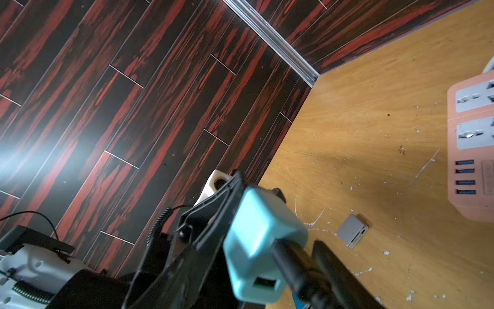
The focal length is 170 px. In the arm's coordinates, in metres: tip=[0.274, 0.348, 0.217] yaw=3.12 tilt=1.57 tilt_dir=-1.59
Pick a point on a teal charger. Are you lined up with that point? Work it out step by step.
Teal charger: at (262, 235)
Spot straight below the gripper: (251, 251)
Gap right in the picture: about 0.022 m
Gap up in the picture: about -0.010 m, after correcting for the viewing angle (in raw pixels, the point is above the landing spot)
Picture right, in the arm's axes = (cos(yaw), sin(yaw)) = (cos(3.12), sin(3.12)) = (-1.000, 0.022)
Picture up, in the arm's axes = (-sin(yaw), cos(yaw)) = (-0.022, -1.000)
Move = gap right * picture right + gap up * picture up = 0.022 * (-1.000, 0.022) + (-0.010) * (-0.022, -1.000) = (-0.022, 0.010) m
New position = tip + move = (0.274, 0.348) + (-0.022, 0.010) = (0.252, 0.358) m
Length of the move = sqrt((-0.022)^2 + 0.010^2) = 0.024 m
Lined up (within 0.02 m)? 0.024 >= 0.02, so no
